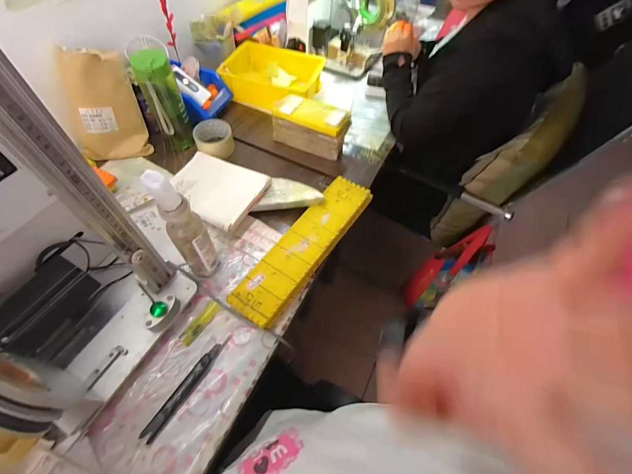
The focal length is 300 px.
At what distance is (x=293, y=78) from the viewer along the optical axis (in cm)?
84.6

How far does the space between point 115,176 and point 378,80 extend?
677mm

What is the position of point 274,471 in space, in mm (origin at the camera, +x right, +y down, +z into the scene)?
(-35, 198, 254)

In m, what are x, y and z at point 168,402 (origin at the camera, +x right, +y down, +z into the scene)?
(-0.213, 0.238, 0.429)

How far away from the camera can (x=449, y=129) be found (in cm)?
76.2

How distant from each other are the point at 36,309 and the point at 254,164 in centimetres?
49.0

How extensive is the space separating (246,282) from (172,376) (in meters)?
0.176

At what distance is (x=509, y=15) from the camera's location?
60.4cm

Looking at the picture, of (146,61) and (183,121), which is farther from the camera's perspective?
(183,121)

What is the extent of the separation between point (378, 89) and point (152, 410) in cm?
84.9

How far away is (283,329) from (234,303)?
91 mm

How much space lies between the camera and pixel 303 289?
529 mm

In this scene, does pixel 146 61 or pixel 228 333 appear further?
pixel 146 61

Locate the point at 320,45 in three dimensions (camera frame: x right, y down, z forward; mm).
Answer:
(11, -554, 868)

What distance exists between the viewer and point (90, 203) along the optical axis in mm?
318

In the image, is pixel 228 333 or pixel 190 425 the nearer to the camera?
pixel 190 425

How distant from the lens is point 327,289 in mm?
1144

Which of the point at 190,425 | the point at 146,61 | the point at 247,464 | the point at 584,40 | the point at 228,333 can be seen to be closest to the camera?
the point at 247,464

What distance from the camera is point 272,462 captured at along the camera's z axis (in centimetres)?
26.7

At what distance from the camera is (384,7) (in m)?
0.815

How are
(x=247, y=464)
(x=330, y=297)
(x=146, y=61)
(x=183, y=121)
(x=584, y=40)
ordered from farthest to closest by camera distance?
(x=584, y=40) > (x=330, y=297) > (x=183, y=121) > (x=146, y=61) > (x=247, y=464)

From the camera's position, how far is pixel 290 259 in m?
0.537

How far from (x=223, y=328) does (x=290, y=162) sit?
419 millimetres
